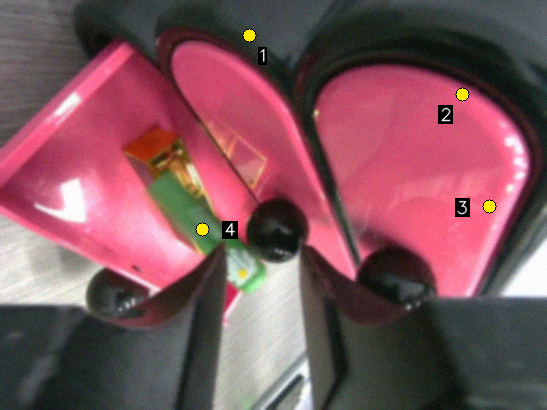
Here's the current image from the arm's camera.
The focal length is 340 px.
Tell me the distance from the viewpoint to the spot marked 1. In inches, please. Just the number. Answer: 3.4
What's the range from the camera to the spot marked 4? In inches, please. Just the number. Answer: 6.8
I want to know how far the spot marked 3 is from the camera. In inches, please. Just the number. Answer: 3.1
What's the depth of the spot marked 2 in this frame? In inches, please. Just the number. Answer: 2.3
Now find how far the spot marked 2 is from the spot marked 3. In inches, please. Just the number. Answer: 1.3
